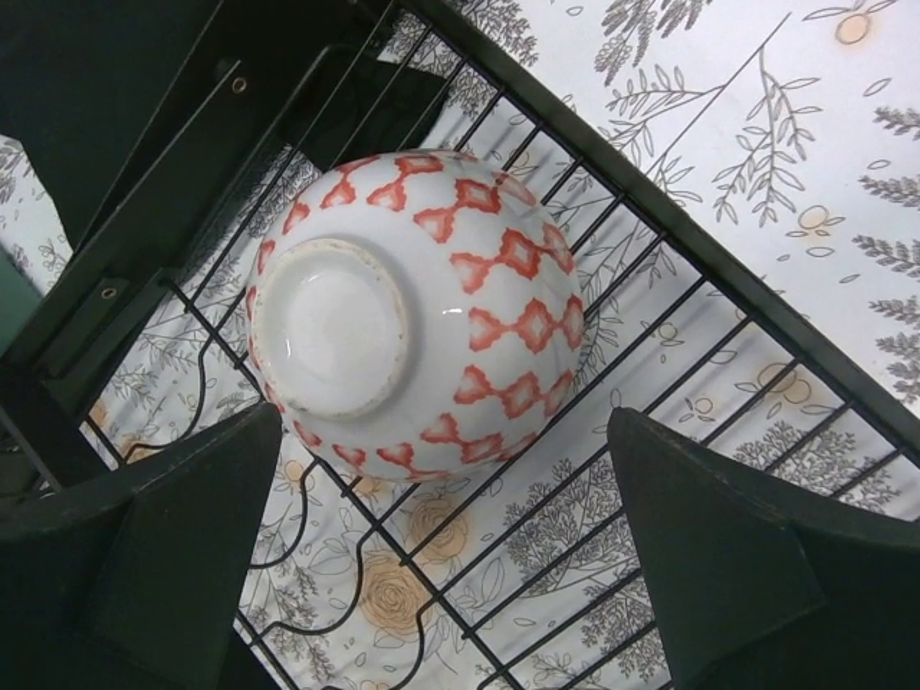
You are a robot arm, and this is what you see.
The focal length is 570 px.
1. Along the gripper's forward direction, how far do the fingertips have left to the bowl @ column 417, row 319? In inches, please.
0.5 inches
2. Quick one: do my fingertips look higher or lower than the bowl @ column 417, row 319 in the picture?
lower
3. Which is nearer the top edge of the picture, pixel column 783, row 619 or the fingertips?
the fingertips
